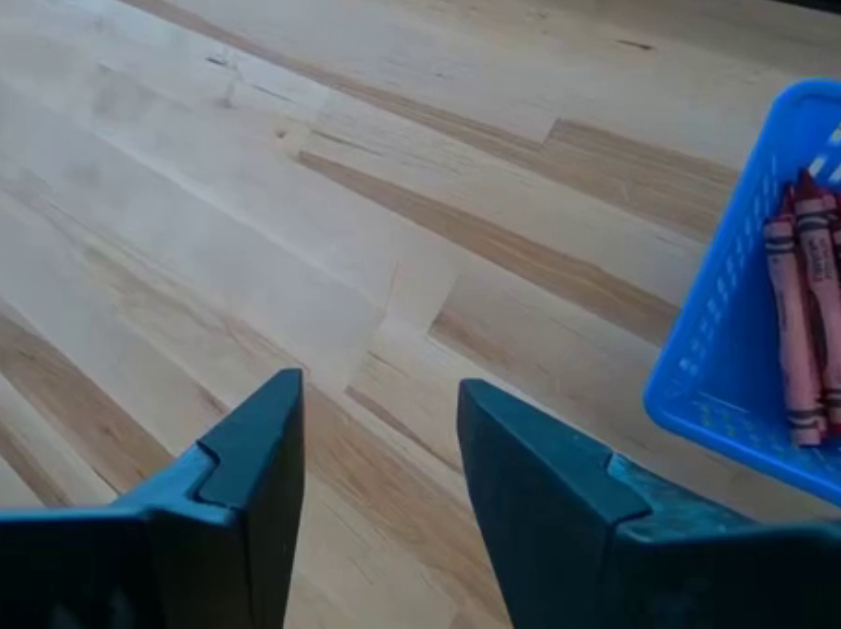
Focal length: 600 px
Prompt: Up or down, and how much, to bring the fingers in line with the blue basket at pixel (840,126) in the wrist camera picture?
Response: Up by 1.6 inches

Prompt: How far does the blue basket sit to either side of the jaws?
Response: Right by 5.7 inches

Prompt: Suppose you drive the end effector forward by 2.4 inches. Would you still come up short of the blue basket? (yes/no)
Response: Yes

